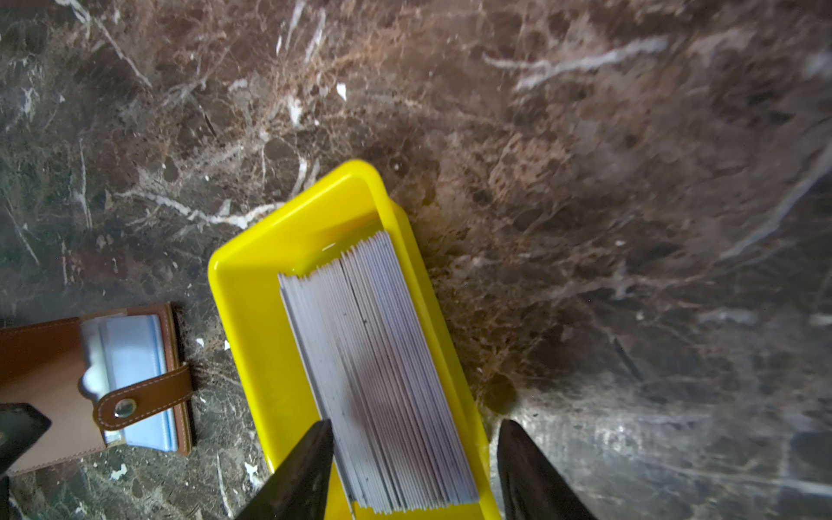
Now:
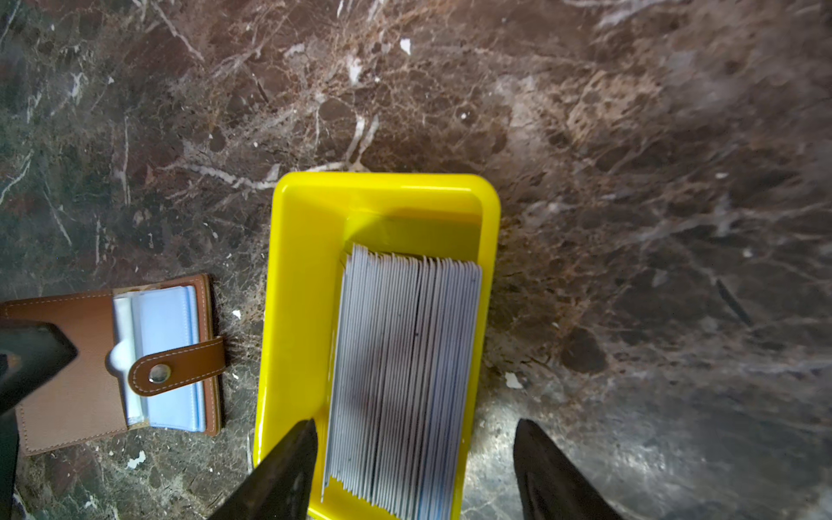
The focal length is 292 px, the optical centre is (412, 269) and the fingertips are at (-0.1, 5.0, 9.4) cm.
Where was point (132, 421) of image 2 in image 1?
[110, 440]
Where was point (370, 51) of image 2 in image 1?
[309, 93]
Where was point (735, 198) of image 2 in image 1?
[631, 265]
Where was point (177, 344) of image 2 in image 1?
[144, 372]
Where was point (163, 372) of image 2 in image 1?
[128, 406]
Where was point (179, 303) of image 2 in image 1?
[144, 331]
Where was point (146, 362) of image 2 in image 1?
[111, 398]
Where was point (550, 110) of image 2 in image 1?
[473, 168]
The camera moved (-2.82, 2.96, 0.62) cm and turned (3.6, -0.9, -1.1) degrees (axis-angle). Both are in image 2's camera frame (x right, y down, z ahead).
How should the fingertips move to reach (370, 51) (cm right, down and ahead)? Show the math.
Same point in image 1: (309, 93)
Lens distortion: small
Without the rotation = (309, 93) rotated by (-3.6, 0.9, 1.1) degrees = (321, 116)
Disparity in y = 116 - 51 = 65 px
Pixels from centre = 116 - 269 = -153 px
Depth = (focal length * move down - pixels from centre * move ahead) / disparity = (292 * 2.96 - (-153) * 0.62) / 65 = (864.32 - (-94.86)) / 65 = 959.18 / 65 = 14.8 cm
Right of the camera ≈ -2.1 cm
Down from the camera ≈ -10.4 cm
From the fingertips = (right, down, depth) - fingertips = (-2.1, -10.4, 14.8) - (-0.1, 5.0, 9.4) = (-2.0, -15.4, 5.4) cm
Between the fingers? no
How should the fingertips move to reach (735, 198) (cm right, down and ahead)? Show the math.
Same point in image 1: (631, 265)
Lens distortion: small
Without the rotation = (631, 265) rotated by (-3.6, 0.9, 1.1) degrees = (638, 288)
Disparity in x = 638 - 735 = -97 px
Pixels from centre = 638 - 412 = 226 px
Depth = (focal length * move right - pixels from centre * move ahead) / disparity = (292 * (-2.82) - 226 * 0.62) / (-97) = (-823.44 - 140.12) / (-97) = -963.56 / (-97) = 9.9 cm
Right of the camera = (x - centre x) * depth / focal length = (735 - 412) * 9.9 / 292 = 11.0 cm
Down from the camera = (y - centre y) * depth / focal length = (198 - 269) * 9.9 / 292 = -2.4 cm
From the fingertips = (right, down, depth) - fingertips = (11.0, -2.4, 9.9) - (-0.1, 5.0, 9.4) = (11.1, -7.4, 0.5) cm
Between the fingers? no
